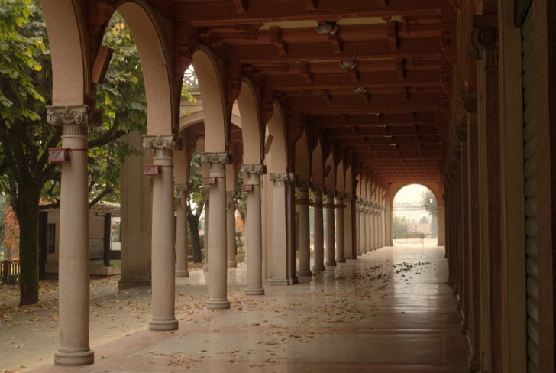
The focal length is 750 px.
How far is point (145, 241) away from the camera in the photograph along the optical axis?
22.5 m

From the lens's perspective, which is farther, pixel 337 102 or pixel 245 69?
pixel 337 102

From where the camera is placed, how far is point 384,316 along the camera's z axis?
1408cm

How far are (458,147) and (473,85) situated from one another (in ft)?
16.2

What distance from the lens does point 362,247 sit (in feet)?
149

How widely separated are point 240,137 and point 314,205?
4.24 metres

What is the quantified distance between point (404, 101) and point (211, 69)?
7845mm

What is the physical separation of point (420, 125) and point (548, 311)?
25456mm

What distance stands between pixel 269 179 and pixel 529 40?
18332 millimetres

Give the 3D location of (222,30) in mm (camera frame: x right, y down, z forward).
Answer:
(-1064, -2987, 14430)

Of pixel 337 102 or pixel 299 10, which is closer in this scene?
pixel 299 10

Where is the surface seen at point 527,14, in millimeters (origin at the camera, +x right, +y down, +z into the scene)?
(1246, -861, 3752)

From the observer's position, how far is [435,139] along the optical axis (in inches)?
1201

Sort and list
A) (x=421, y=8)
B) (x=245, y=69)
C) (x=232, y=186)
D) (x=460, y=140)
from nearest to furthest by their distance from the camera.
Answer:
(x=460, y=140)
(x=421, y=8)
(x=245, y=69)
(x=232, y=186)

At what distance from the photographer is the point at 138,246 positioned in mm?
22422

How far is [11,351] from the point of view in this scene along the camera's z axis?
36.1ft

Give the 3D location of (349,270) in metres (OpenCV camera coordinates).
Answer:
(2.74, 3.20, 28.77)

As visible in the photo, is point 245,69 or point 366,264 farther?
point 366,264

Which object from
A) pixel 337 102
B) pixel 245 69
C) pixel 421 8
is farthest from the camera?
pixel 337 102

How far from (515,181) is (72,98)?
7.00 metres

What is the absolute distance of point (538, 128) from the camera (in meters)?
2.35

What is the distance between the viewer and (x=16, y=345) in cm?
1160

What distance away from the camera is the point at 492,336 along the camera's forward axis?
5223 millimetres
